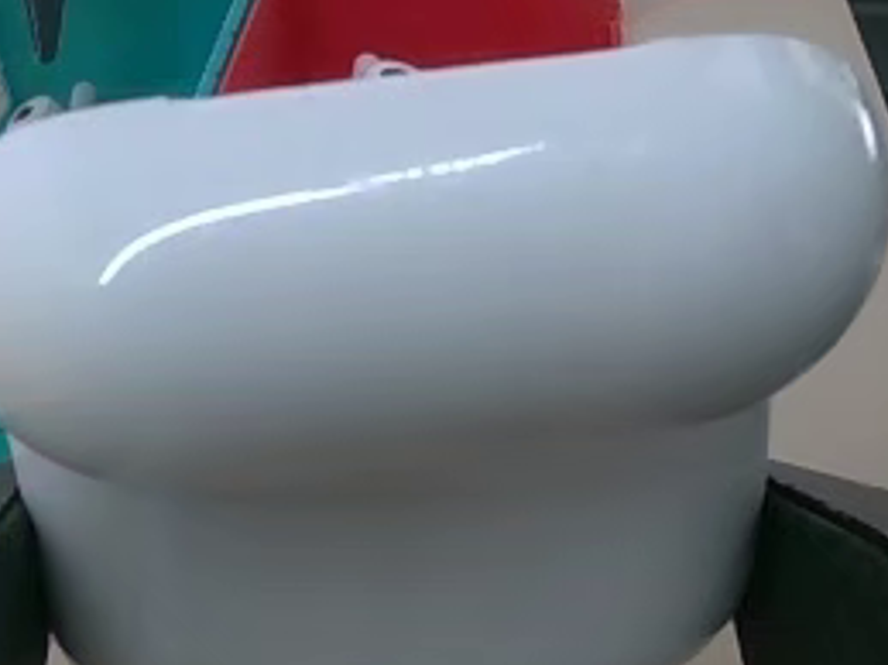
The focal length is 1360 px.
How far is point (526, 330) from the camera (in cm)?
6.8
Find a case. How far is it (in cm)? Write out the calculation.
Location: (399, 413)
Edge pixels: (11, 445), (831, 347)
Apparent size = √((831 − 11)² + (445 − 347)²) = 826 px
Actual size ≈ 4.4 cm
Distance from the camera = focal length × actual size / apparent size = 1360 × 4.4 / 826 = 7.2 cm
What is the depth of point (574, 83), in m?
0.07
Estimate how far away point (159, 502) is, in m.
0.08
